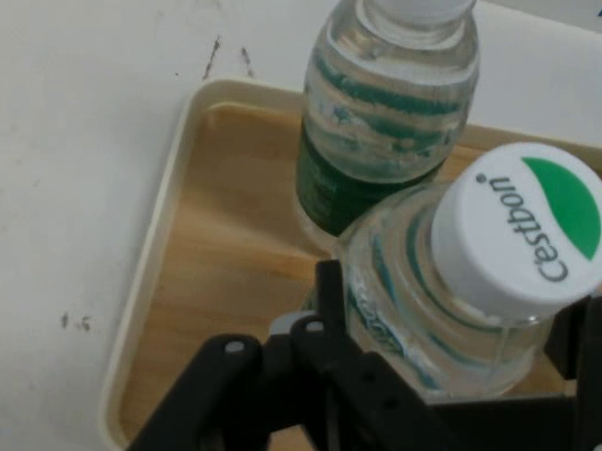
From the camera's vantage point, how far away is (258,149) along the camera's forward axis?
363 millimetres

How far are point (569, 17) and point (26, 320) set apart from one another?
1.107 ft

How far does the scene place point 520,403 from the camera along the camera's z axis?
0.120 m

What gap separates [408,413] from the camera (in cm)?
10.7

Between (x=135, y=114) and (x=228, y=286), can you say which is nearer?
(x=228, y=286)

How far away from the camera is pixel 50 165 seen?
0.351 meters

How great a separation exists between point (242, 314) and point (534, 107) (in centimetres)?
20.2

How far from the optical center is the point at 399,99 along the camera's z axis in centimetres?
21.0

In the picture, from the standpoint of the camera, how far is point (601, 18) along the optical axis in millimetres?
395

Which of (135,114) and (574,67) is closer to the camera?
(135,114)

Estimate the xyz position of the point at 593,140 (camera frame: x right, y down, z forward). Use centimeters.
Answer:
(16.4, -4.8, 38.3)

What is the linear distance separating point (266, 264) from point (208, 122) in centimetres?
8.4

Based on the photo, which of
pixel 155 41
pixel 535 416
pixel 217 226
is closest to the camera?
pixel 535 416

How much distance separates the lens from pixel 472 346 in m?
0.153

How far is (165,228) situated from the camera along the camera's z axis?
33.8 centimetres

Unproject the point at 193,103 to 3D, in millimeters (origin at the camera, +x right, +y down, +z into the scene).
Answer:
(-55, -63, 352)

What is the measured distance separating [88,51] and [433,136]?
0.228 meters

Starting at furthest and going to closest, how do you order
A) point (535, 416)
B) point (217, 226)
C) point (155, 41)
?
point (155, 41)
point (217, 226)
point (535, 416)

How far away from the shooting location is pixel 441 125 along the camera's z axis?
0.221m

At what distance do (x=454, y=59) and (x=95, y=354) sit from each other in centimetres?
21.3

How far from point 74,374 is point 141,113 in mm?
136

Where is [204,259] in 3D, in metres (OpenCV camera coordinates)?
(-0.047, 0.016, 0.339)

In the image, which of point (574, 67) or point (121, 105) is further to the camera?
point (574, 67)
